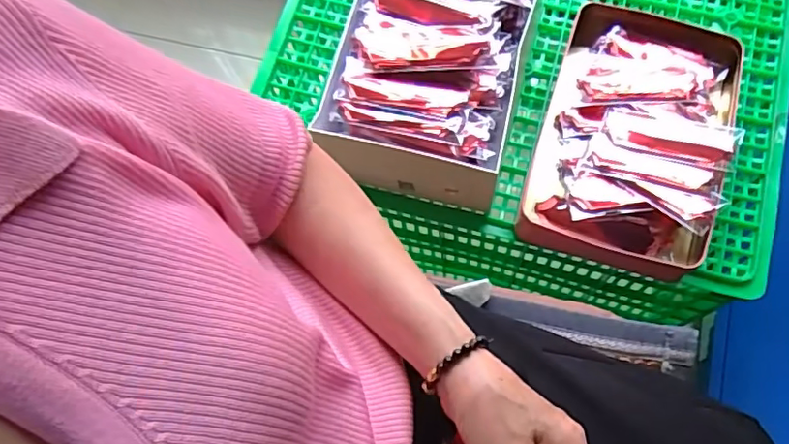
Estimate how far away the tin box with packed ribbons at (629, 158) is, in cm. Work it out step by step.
Edge pixels: (671, 19), (603, 263)
Actual size: about 29.6 cm
Apparent size = sqrt((671 - 603)^2 + (263 - 19)^2) = 253 px
Focal length: about 570 px
Distance = focal length * actual size / apparent size = 570 * 29.6 / 253 = 66.7 cm
